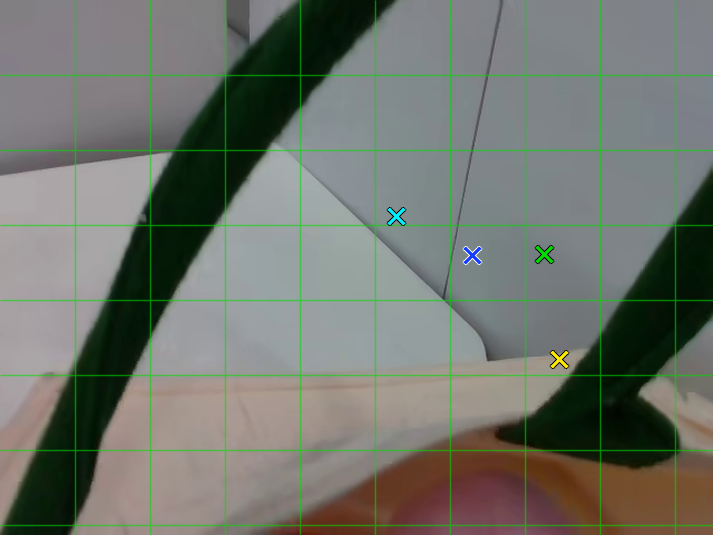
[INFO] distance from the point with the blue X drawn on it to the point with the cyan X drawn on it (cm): 10.1
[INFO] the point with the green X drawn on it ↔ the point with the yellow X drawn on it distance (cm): 6.5
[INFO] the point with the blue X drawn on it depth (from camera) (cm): 48.5
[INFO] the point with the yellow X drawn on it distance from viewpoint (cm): 41.6
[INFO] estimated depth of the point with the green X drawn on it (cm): 42.3
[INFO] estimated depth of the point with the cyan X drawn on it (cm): 56.5
